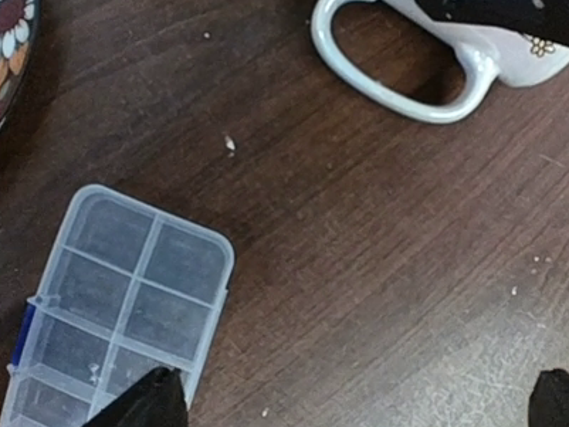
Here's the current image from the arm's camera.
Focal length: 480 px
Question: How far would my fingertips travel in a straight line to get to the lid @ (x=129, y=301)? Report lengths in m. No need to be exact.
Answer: 0.10 m.

